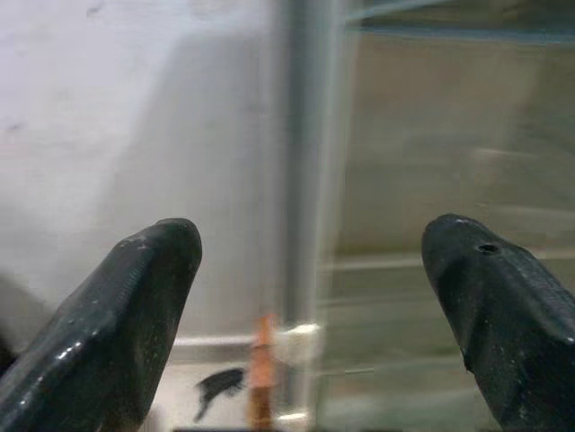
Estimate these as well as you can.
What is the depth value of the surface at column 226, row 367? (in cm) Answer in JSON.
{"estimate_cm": 96.6}

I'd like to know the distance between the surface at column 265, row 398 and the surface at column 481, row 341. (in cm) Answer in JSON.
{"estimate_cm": 77.1}

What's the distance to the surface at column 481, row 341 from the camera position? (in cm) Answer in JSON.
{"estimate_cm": 7.5}

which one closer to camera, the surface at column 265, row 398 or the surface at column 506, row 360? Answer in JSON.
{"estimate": "surface at column 506, row 360"}

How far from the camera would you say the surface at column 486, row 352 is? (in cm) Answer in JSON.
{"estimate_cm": 7.4}

